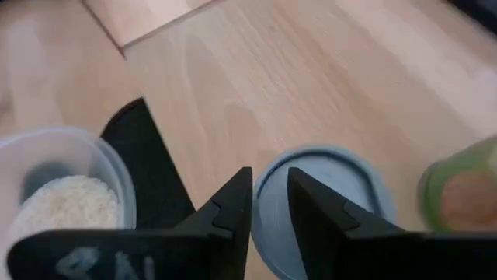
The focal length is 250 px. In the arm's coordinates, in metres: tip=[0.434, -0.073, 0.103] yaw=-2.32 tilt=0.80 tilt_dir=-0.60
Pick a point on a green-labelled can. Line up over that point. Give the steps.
Green-labelled can: pixel (460, 187)
Going straight down, the gripper lands at: (273, 189)
Error right in the image ≈ 0.095 m
Error up in the image ≈ 0.004 m
Image right, in the arm's axes = (cos(yaw), sin(yaw)) = (cos(-2.32), sin(-2.32)) = (-0.681, -0.732)
Image up, in the arm's axes = (-sin(yaw), cos(yaw)) = (0.732, -0.681)
Move = error right * image right + error up * image up = 0.095 * (-0.681, -0.732) + 0.004 * (0.732, -0.681) = (-0.062, -0.072) m
Goal = tip + move = (0.434, -0.073) + (-0.062, -0.072) = (0.372, -0.145) m
Length of the move = sqrt((-0.062)^2 + (-0.072)^2) = 0.095 m
Already lined up (within 0.02 m)? 0.095 >= 0.02, so no
